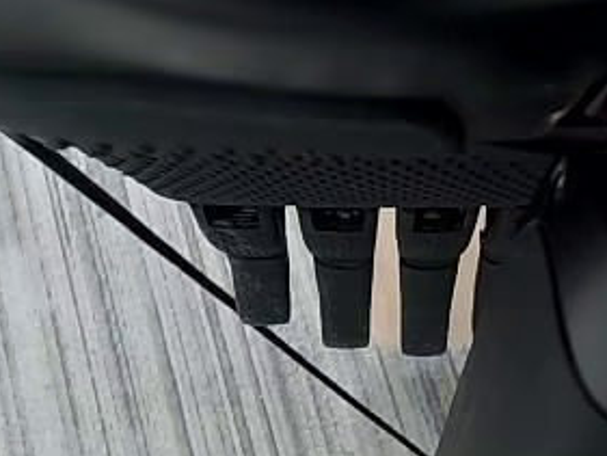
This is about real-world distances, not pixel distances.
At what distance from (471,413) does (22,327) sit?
689 millimetres

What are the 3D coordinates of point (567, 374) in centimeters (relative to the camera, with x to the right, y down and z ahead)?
(2.5, 1.4, 5.8)

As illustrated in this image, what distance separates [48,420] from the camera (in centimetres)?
64.8

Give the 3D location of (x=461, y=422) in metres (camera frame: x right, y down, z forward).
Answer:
(0.019, 0.023, 0.075)

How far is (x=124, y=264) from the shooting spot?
2.287 feet

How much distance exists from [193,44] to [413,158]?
25 mm

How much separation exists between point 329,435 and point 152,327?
0.206 metres

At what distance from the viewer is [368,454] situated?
22.66 inches

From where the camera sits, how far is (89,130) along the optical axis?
0.225 feet

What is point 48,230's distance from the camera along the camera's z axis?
72.8 cm

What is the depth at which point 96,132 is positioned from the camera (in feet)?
0.228

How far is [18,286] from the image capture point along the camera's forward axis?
2.328 ft

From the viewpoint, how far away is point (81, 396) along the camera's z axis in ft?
2.136

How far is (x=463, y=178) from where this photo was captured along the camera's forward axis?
74 millimetres

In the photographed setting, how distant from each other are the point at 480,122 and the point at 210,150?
2.9cm

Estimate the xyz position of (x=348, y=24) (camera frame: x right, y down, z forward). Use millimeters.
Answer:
(4, -15, 51)

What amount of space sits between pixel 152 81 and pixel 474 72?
26 millimetres
